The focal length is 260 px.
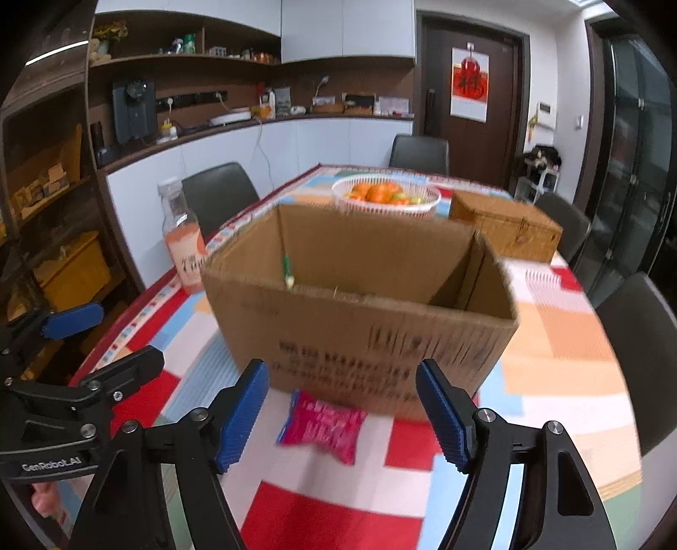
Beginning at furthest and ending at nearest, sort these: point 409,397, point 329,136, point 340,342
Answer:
point 329,136, point 409,397, point 340,342

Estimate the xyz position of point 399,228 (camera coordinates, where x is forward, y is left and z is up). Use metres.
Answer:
(0.265, -0.060, 0.067)

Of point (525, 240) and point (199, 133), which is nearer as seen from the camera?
point (525, 240)

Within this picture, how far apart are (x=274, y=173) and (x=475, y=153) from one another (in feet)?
5.763

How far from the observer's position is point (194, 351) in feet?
0.998

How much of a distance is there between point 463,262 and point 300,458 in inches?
10.39

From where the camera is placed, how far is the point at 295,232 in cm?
30.3

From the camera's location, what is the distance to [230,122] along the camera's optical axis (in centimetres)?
113.7

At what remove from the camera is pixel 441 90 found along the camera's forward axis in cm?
163.1

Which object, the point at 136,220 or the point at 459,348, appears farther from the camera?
the point at 136,220

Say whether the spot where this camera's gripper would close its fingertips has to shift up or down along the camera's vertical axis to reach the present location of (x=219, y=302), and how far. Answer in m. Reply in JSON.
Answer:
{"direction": "up", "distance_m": 0.028}

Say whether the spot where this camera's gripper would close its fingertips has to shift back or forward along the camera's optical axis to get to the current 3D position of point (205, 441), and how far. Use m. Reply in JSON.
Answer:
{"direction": "back", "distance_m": 0.068}

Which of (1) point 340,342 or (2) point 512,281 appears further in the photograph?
(2) point 512,281

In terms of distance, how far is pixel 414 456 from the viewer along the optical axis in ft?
0.678

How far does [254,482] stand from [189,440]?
0.189 metres

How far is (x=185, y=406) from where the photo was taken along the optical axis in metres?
0.241

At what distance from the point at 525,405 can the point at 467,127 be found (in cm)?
238.4

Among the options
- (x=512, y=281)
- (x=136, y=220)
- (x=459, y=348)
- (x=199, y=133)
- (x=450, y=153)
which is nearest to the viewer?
(x=459, y=348)

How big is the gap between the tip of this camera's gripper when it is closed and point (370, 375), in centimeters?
7.3

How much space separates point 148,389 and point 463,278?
41.3 cm

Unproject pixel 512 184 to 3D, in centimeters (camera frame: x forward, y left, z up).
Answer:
(180.7, -150.1, 94.8)

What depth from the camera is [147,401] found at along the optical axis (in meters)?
0.236

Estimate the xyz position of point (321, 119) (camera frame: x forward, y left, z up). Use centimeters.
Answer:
(168.6, 16.0, 132.0)

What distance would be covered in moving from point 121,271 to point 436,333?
50.17 inches

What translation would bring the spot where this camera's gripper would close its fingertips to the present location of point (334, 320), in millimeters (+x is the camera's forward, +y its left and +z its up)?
(36, 7, 18)

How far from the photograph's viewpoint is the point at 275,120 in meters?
1.468

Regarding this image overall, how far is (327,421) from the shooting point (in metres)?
0.215
